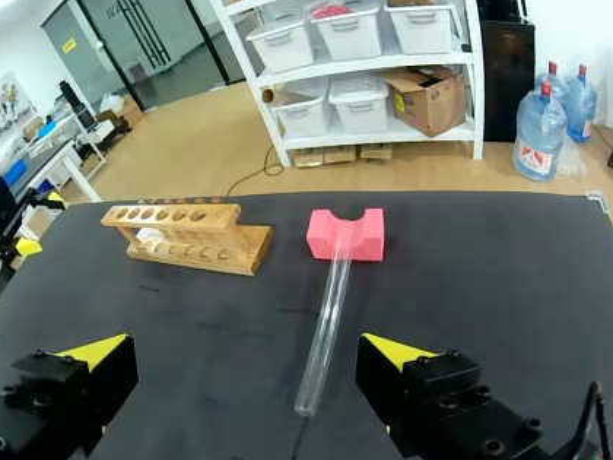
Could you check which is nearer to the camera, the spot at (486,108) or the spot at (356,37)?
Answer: spot at (356,37)
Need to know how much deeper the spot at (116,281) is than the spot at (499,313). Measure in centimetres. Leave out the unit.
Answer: 16
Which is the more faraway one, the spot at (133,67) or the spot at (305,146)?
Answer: spot at (133,67)
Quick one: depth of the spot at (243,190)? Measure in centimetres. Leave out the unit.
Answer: 183
